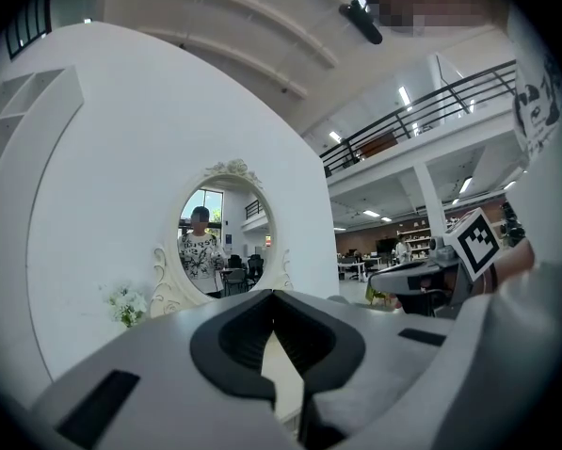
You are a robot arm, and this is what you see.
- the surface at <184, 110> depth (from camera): 54 centimeters
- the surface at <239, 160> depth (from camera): 67 centimeters
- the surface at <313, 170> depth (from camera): 121 centimeters
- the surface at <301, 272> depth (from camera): 84 centimeters
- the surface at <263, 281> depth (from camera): 67 centimeters
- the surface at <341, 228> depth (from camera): 583 centimeters
